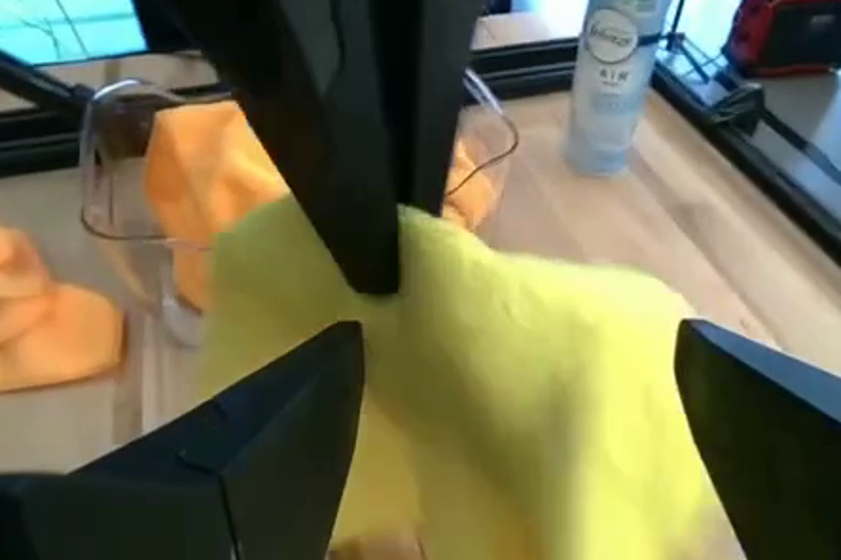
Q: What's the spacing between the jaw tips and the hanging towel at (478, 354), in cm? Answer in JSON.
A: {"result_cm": 1}
